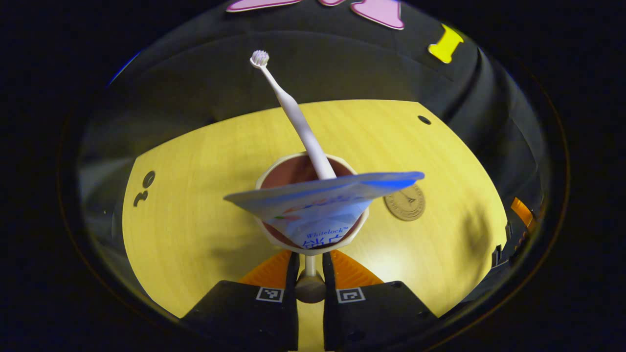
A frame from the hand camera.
Is there a coaster in view? Write 1 for yes and 0 for no.
1
Give a pixel on a desk, and its distance along the optical axis in cm. If something is missing from the image, reply "NOT_FOUND".
(x=195, y=210), 20.6 centimetres
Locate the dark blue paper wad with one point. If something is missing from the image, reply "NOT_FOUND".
NOT_FOUND
Give me the range from the camera to the cup. Use cm. If something is missing from the image, reply "NOT_FOUND".
8.1 centimetres
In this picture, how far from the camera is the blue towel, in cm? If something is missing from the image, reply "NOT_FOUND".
NOT_FOUND
